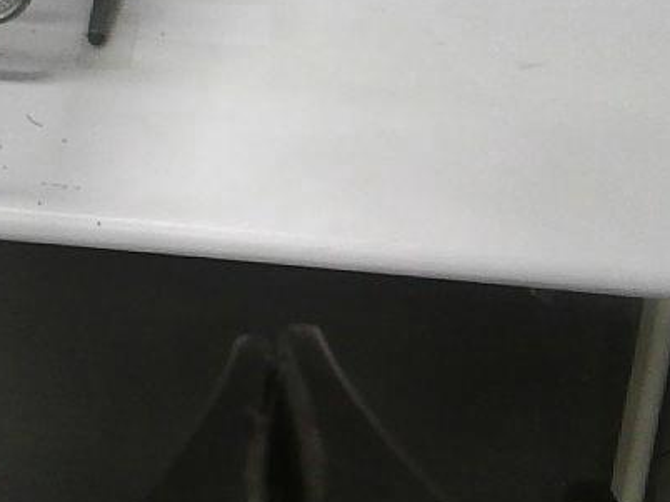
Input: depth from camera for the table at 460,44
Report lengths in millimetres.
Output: Approximately 466 mm.
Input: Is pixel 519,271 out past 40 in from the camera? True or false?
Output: false
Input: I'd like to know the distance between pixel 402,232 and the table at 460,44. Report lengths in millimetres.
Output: My estimate is 127 mm.
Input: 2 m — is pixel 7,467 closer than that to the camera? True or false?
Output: true
